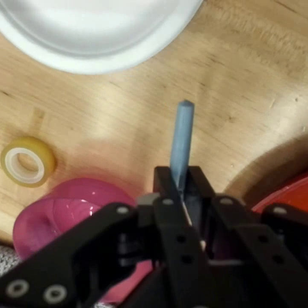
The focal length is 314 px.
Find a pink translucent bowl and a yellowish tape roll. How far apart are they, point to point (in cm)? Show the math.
Pink translucent bowl: pixel (93, 188), depth ≈ 25.6 cm
Yellowish tape roll: pixel (43, 155), depth ≈ 26.5 cm
Offset in the image plane ≈ 5.1 cm
Depth offset = 26.5 − 25.6 = 0.9 cm
Distance = √(offset in the image plane² + depth offset²) = √(5.1² + 0.9²) = 5.2 cm
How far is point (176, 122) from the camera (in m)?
0.15
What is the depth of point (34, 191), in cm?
30.0
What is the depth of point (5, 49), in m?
0.24
